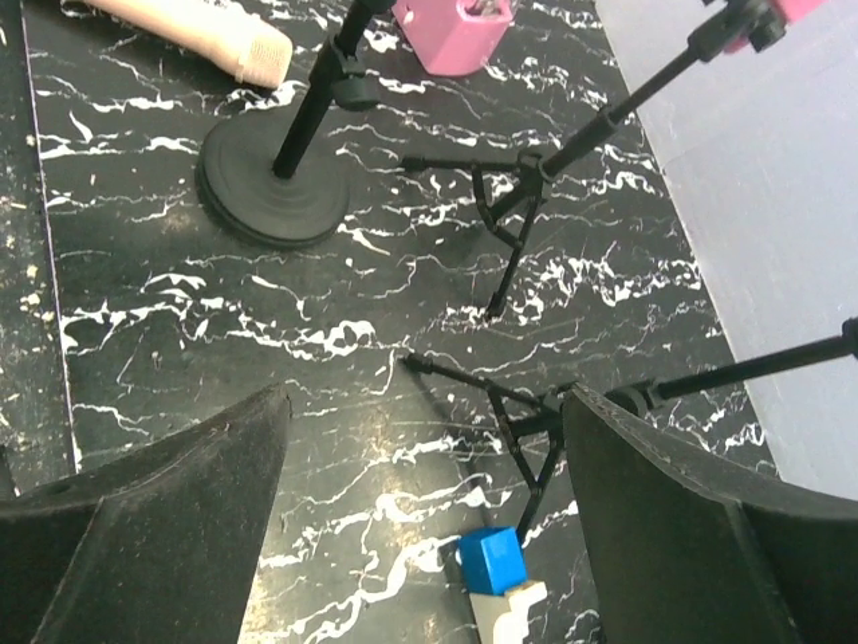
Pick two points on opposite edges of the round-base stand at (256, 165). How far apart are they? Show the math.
Real size ≈ 11.5 cm
Endpoints: (217, 126), (326, 235)
Size in the image = sqrt((326 - 217)^2 + (235 - 126)^2) = 154 px
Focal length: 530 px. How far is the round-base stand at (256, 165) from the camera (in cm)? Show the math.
Distance from the camera = focal length * real size / size in the image = 530 * 11.5 / 154 = 39.6 cm
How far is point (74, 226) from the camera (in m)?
0.327
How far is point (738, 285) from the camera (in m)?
0.665
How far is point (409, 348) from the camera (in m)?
0.425
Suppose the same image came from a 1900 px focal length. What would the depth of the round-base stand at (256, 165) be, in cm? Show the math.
Distance from the camera = focal length * real size / size in the image = 1900 * 11.5 / 154 = 141.9 cm
